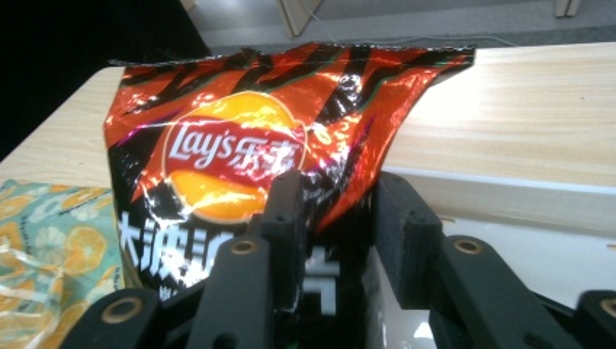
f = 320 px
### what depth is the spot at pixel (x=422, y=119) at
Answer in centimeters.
28.1 centimeters from the camera.

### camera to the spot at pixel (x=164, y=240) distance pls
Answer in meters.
The spot at pixel (x=164, y=240) sits about 0.110 meters away.

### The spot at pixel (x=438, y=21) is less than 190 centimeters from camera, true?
yes

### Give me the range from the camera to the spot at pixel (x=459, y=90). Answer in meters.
It's 0.287 meters away.

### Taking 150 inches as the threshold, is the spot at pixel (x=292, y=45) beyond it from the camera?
no

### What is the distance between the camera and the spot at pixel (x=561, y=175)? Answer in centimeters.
Around 21.6 centimeters.

